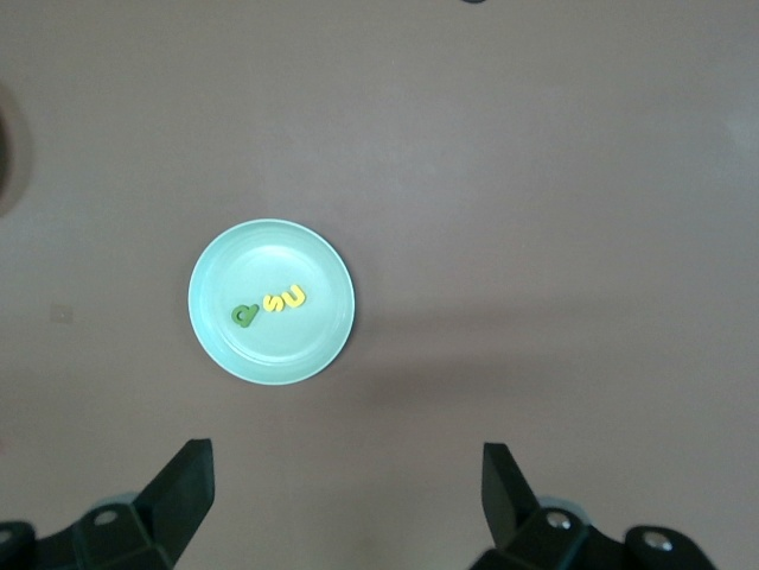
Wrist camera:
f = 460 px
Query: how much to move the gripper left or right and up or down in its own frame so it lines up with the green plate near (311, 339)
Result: Aligning the claw with the green plate near (311, 339) in the tool frame takes 7.3 cm left and 5.0 cm down.
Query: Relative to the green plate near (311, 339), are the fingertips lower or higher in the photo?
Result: In the photo, the fingertips appear lower than the green plate near (311, 339).
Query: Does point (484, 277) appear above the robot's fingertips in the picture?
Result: Yes.
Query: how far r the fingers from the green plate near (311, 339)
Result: The separation between the fingertips and the green plate near (311, 339) measures 40.8 cm.
